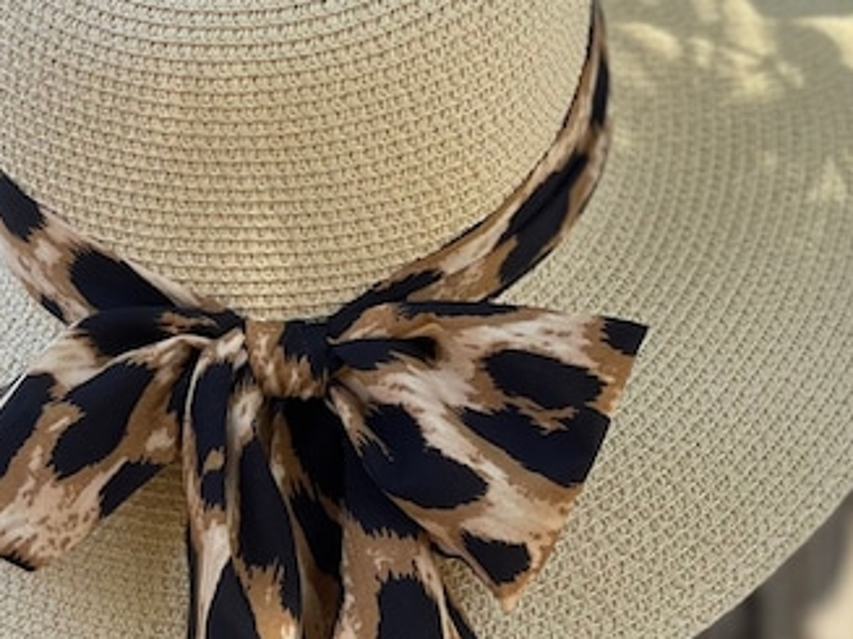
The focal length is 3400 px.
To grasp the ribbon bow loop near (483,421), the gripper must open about 2.9 inches.
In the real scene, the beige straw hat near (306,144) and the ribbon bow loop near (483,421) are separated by 3.5 inches, point to point.
